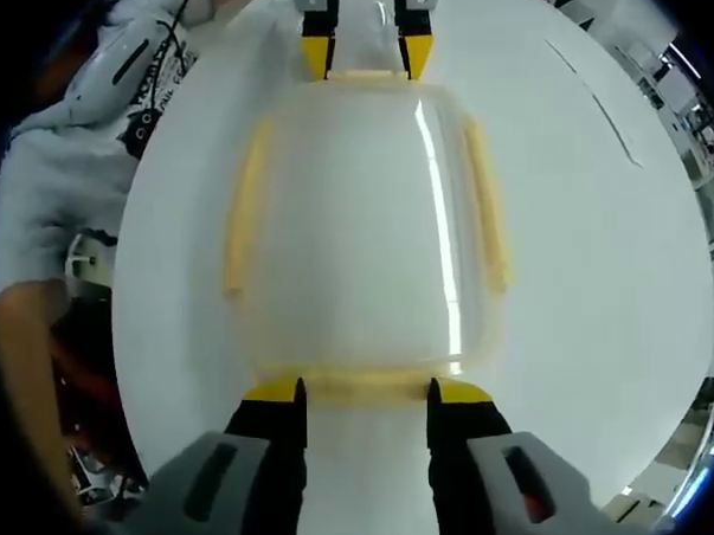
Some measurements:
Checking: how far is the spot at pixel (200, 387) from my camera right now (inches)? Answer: The camera is 4.6in from the spot at pixel (200, 387).
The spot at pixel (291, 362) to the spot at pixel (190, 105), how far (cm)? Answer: approx 25.0cm
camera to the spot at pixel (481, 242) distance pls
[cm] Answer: Looks like 12.8cm.
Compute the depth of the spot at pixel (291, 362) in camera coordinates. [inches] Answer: About 4.7in from the camera.
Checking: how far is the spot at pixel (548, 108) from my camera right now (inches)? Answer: Approximately 6.0in.
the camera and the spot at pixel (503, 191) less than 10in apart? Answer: Yes
